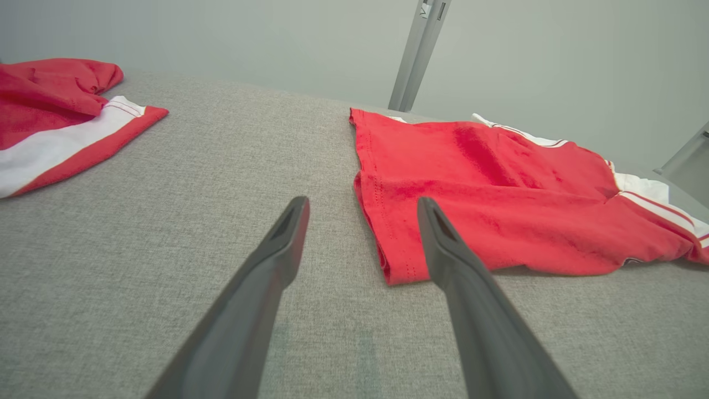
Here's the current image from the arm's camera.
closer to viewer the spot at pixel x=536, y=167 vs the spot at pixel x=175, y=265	The spot at pixel x=175, y=265
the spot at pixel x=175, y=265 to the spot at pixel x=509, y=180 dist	29.0 centimetres
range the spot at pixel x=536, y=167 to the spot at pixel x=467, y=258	29.5 centimetres
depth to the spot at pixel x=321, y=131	30.1 centimetres
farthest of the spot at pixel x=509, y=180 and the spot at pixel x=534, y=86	The spot at pixel x=534, y=86
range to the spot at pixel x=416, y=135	33.2 centimetres
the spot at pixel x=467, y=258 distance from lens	7.5 centimetres
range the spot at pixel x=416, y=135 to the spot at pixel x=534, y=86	60.1 centimetres
